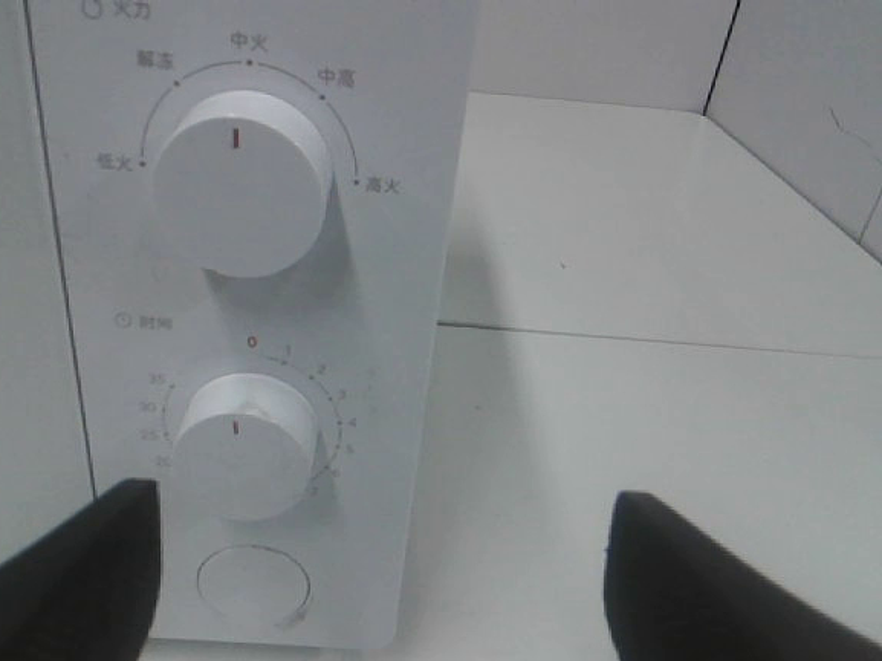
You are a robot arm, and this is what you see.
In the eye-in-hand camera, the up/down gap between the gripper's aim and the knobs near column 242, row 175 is 1.9 inches up.
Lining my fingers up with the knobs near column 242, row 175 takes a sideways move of 1.2 inches to the left.
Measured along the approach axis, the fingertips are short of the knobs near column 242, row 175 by 2.4 inches.
